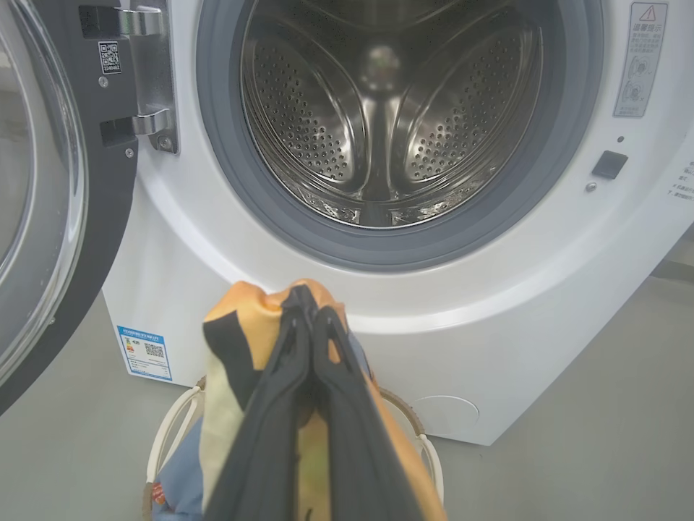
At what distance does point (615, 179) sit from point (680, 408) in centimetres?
69.8

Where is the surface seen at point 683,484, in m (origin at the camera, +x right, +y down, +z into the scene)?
(0.546, 0.364, 0.598)

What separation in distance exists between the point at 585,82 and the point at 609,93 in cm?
2.3

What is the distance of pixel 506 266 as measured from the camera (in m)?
0.385

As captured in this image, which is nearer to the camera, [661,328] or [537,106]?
[537,106]

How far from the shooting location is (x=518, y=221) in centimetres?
35.8

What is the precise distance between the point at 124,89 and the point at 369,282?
289 mm

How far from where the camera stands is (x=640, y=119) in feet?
0.972

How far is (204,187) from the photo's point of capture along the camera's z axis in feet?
1.122

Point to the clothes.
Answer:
[242,321]

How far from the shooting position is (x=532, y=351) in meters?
0.433

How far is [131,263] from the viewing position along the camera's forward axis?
0.381 meters

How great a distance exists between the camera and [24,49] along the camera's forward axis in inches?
7.00

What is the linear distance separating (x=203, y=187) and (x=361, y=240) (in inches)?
6.78

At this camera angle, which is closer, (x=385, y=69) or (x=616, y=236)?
(x=616, y=236)

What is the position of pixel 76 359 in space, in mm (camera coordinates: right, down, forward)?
(-426, 156, 531)

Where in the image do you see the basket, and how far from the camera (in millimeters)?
(171,427), 378 millimeters

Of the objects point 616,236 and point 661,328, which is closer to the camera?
point 616,236

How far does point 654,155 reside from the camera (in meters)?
0.306
